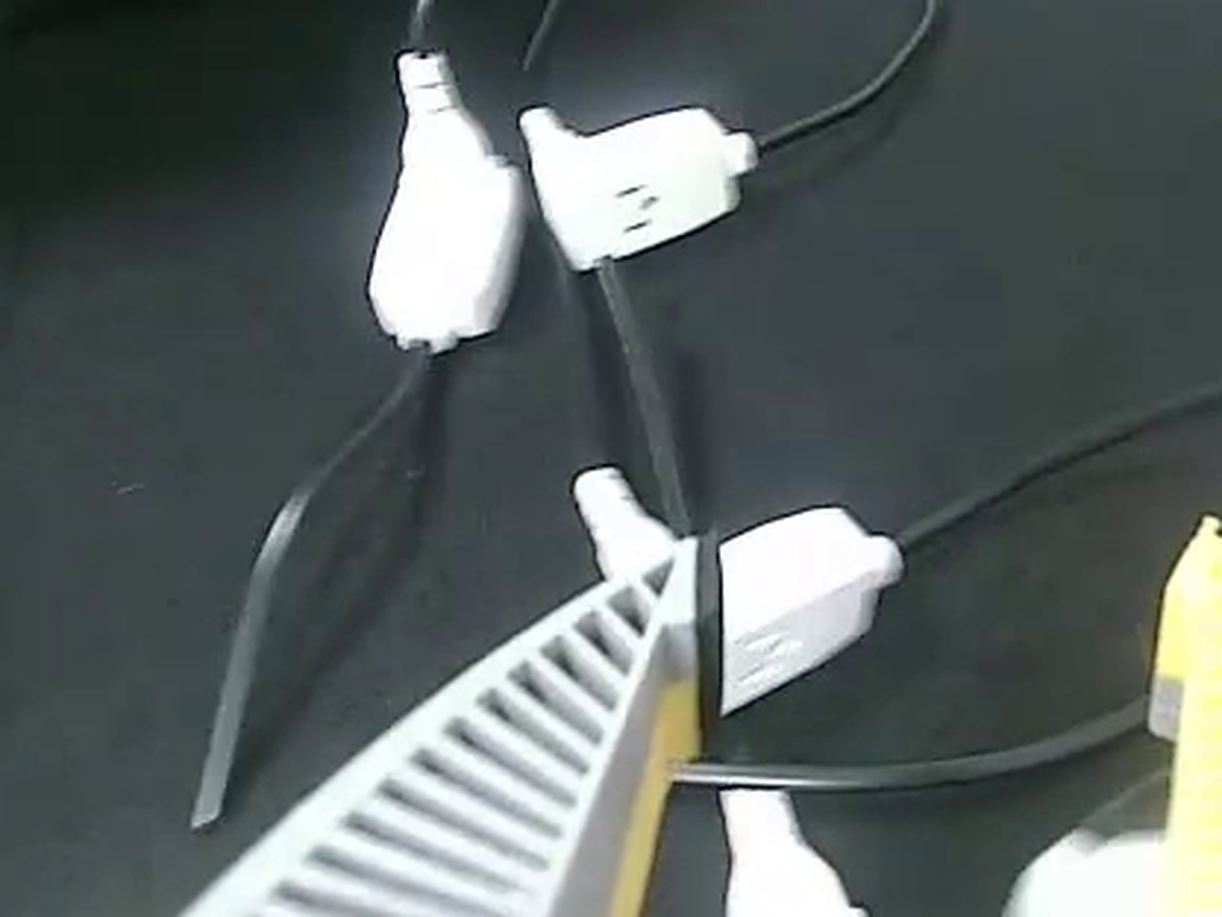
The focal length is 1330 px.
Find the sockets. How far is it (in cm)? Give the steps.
Position in the image: (633, 186)
Endpoints: (539, 189), (738, 189)
Span in pixels = 738 - 539 = 199 px
True span ≈ 5.2 cm
Depth = focal length * true span / span in pixels = 1330 * 5.2 / 199 = 34.8 cm
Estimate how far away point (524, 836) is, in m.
0.09
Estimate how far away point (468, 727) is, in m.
0.10
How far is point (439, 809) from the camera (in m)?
0.09
